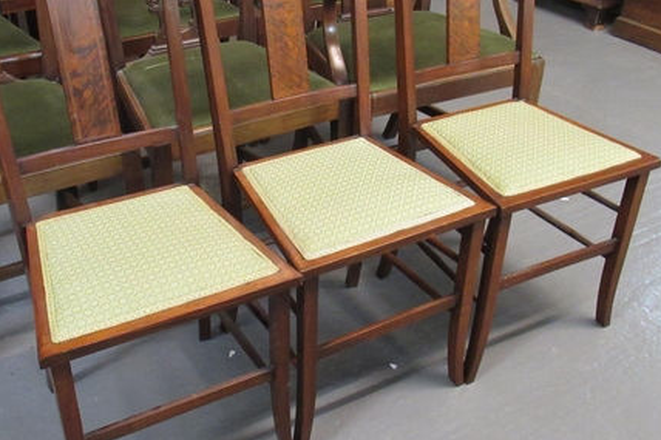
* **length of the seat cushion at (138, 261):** 0.35m
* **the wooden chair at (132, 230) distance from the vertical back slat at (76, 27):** 0.38m
